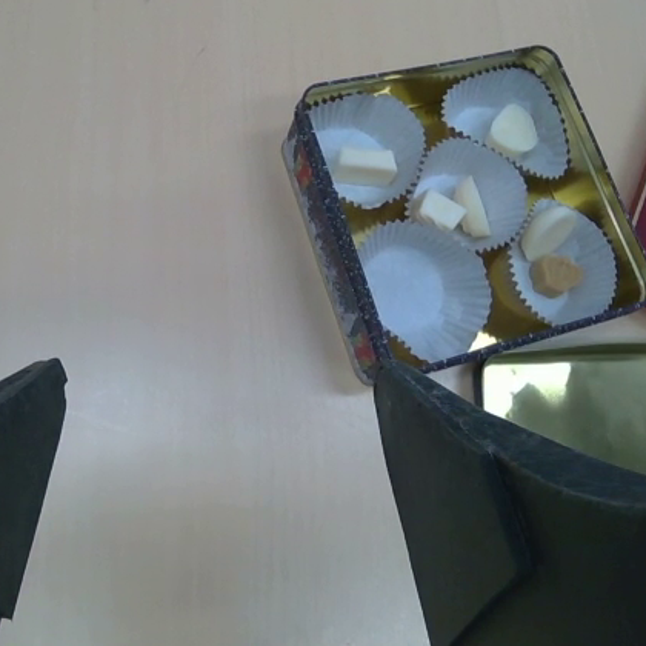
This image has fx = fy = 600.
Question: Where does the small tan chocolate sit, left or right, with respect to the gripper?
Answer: right

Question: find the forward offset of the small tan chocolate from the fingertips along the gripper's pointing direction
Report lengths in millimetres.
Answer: 162

